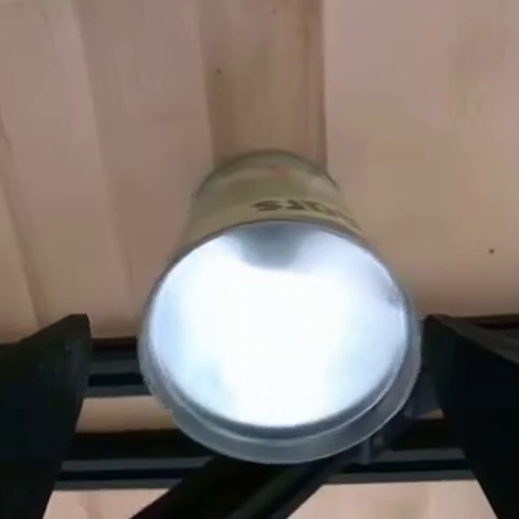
What would it take, sideways and vertically, for the arm to point at the can in millimetres? Format: JSON Count right and up as positive. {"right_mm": 5, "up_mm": -10}
Quick check: fingertips to the can, along the approach axis, how far in millimetres? Format: JSON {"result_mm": 13}
